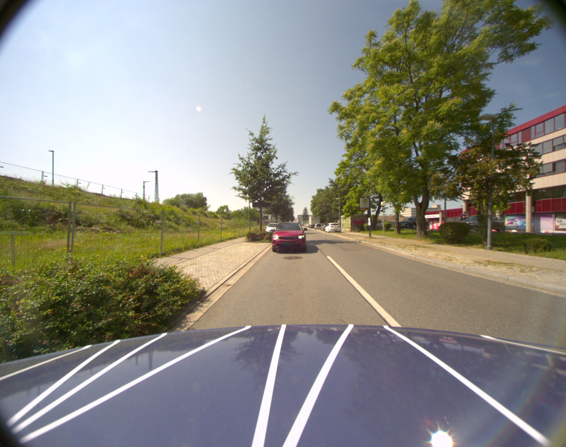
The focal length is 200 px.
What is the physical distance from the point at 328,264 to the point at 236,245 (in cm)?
849

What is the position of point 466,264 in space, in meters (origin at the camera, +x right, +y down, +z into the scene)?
(6.23, 1.33, 6.80)

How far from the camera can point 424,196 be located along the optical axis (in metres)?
14.4

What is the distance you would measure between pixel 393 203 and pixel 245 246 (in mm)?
13440

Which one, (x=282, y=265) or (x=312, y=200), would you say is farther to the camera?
(x=312, y=200)

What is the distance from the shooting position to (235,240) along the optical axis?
59.0 ft

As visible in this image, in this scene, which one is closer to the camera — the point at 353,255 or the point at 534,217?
the point at 353,255

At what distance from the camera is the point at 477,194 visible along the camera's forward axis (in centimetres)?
900

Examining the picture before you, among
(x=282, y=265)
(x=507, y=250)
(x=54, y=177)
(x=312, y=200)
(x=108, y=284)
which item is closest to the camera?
(x=108, y=284)

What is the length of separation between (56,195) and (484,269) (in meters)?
33.1

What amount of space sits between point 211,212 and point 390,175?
6655cm

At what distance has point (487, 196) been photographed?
8.95 meters

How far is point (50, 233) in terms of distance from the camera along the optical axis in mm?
11834

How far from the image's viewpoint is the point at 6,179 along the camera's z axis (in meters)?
17.2

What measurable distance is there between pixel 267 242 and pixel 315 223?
43.4 meters

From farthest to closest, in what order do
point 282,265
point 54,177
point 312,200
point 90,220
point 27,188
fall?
point 312,200
point 54,177
point 27,188
point 90,220
point 282,265

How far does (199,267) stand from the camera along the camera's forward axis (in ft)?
24.2

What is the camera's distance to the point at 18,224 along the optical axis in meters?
11.0

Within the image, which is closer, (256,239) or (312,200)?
(256,239)

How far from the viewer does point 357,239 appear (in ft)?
54.5

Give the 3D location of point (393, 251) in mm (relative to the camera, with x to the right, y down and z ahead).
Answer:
(5355, 1261, 9711)

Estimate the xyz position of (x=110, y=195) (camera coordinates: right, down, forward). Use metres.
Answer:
(-25.83, -4.49, 29.51)

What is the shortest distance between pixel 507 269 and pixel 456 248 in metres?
4.78
